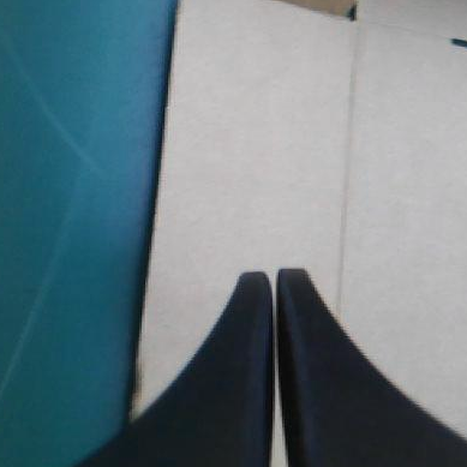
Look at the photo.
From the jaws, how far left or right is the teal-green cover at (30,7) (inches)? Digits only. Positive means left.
4.6
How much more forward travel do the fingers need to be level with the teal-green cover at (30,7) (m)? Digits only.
0.204
